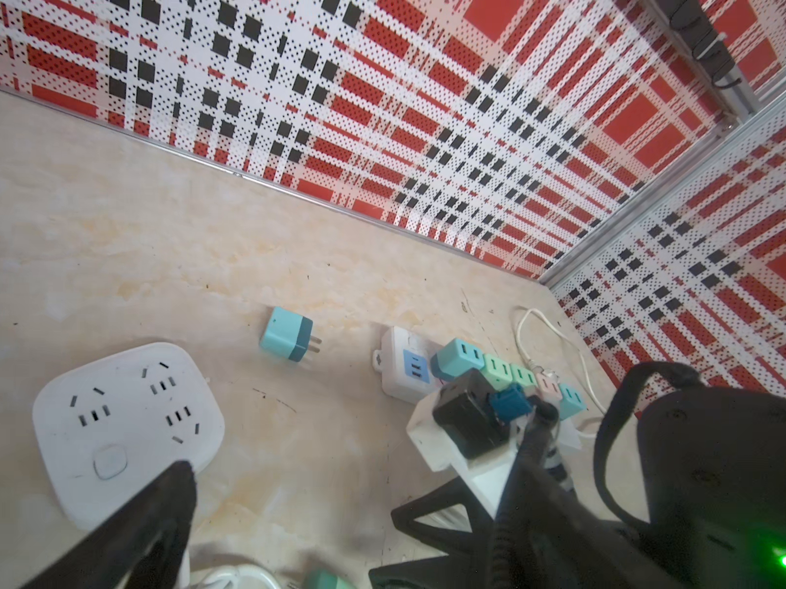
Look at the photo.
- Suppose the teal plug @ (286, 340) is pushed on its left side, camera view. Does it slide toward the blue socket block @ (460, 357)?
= yes
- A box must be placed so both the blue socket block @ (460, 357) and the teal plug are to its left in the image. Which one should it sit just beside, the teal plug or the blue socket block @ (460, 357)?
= the blue socket block
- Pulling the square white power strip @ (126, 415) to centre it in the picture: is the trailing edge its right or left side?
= left
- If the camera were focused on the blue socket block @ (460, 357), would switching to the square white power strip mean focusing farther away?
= no
